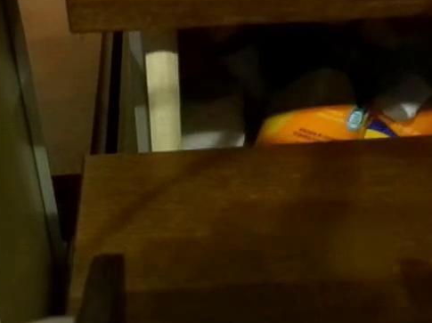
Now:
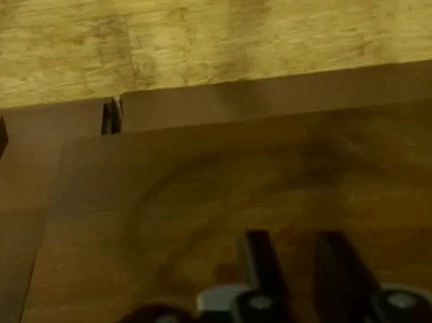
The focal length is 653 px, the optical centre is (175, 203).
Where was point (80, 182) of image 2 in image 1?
out of view
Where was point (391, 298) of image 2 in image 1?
on the gripper
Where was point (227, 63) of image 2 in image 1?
out of view
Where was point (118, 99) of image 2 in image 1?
out of view
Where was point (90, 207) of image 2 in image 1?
out of view
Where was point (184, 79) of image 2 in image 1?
out of view
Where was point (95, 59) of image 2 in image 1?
out of view
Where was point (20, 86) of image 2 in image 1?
out of view
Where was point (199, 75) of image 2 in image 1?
out of view
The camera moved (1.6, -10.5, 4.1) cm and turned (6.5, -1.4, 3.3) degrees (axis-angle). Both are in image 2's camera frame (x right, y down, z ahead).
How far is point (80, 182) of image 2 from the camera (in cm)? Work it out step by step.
Same point in image 1: out of view, so can't triangulate
Depth ~ 31.8 cm
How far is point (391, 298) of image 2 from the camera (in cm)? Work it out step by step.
Same point in image 1: it moves with the camera, so can't triangulate
Depth ~ 12.9 cm
